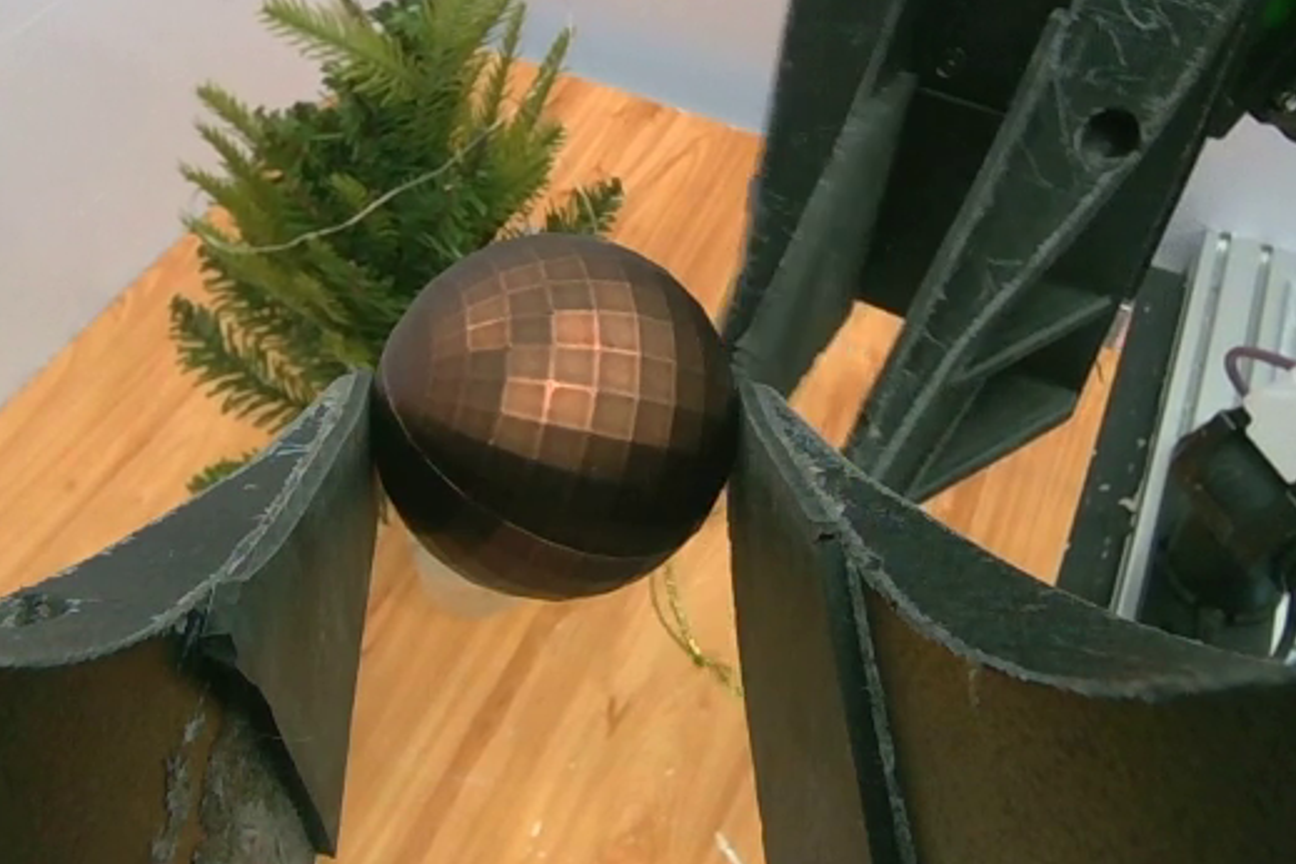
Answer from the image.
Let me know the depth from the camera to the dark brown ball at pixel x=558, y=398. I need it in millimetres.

124mm

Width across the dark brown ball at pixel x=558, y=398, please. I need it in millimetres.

45mm

